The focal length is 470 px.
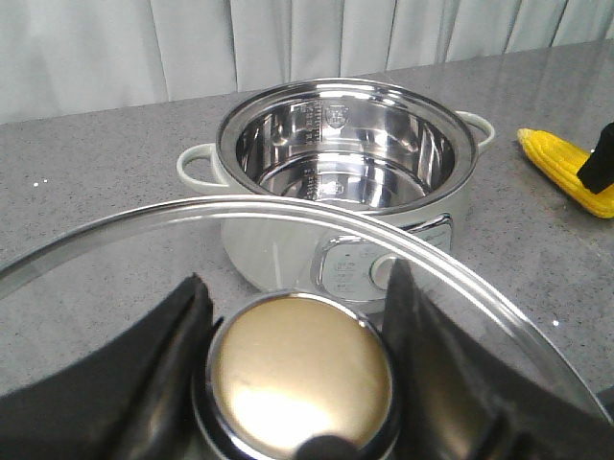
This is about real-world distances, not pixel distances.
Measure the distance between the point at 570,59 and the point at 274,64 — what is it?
58.4cm

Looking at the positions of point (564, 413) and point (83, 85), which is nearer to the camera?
point (564, 413)

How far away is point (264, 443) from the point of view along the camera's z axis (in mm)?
83

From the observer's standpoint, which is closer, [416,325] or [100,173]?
[416,325]

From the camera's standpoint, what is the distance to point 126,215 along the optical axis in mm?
182

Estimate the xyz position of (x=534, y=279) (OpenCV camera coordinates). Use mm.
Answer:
(227, 71, 475)

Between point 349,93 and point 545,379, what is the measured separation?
1.341 ft

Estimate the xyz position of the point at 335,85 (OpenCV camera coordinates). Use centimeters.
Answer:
(3.0, -13.5, 51.5)

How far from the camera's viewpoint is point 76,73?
69.8 cm

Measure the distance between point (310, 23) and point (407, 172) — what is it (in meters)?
0.392

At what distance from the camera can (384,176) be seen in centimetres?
51.8

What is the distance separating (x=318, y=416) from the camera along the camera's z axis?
0.087m

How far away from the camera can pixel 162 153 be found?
65.1cm

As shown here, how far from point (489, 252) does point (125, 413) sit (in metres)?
0.489

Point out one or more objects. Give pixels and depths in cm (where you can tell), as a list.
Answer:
- corn [566, 168]: 56.8 cm
- glass lid [193, 216]

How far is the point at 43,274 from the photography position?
0.164m

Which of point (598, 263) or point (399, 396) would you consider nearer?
point (399, 396)

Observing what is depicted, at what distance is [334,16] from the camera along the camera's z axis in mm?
787
